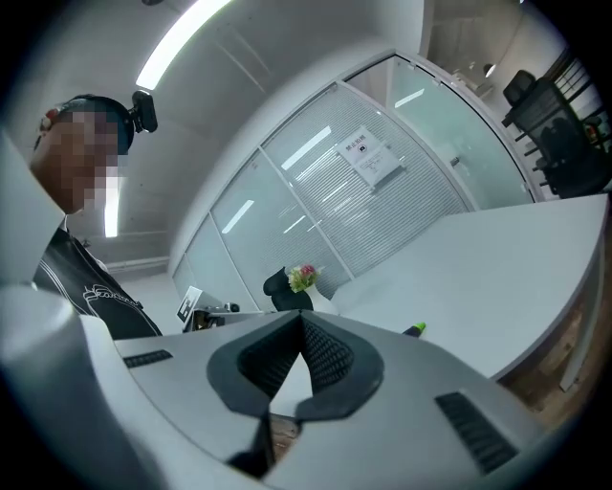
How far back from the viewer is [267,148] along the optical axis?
1.401 meters

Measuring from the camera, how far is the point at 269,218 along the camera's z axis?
1.436 meters

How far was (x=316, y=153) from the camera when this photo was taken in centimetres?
120.1

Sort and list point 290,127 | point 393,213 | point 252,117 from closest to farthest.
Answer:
point 393,213 < point 290,127 < point 252,117

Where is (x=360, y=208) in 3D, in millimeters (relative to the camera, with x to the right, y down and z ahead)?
(442, -268, 1099)

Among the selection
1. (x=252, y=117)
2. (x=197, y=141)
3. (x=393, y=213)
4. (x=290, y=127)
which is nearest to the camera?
(x=393, y=213)

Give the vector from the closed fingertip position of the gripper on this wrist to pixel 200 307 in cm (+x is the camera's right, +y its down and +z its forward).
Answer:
(-16.7, 5.7, 9.1)

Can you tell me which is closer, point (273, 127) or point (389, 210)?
point (389, 210)

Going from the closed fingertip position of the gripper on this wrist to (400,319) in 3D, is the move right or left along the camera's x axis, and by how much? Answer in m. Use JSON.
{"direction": "right", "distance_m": 0.294}

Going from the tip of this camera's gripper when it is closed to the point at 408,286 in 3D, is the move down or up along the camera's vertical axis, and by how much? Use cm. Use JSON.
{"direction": "down", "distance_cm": 12.3}

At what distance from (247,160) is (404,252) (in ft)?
5.858

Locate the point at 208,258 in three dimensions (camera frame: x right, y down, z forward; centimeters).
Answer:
(-140.6, 25.4, 188.6)

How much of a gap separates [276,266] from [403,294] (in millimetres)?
1174

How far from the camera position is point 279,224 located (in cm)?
139.2

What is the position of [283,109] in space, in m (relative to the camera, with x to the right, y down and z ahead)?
(-0.244, -1.515, 1.306)

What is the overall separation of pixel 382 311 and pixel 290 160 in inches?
55.72

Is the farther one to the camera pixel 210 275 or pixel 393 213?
pixel 210 275

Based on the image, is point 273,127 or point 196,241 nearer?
point 273,127

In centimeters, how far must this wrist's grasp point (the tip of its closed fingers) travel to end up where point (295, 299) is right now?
115.9

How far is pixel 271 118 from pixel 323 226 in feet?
4.724

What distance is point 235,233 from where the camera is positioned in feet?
5.366

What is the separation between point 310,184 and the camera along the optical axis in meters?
1.244

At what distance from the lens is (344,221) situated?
3.791 ft

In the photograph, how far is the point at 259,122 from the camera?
4.696 feet

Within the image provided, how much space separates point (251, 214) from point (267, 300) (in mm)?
975

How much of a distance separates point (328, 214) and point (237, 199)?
3.632 ft

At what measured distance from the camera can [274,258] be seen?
1.441m
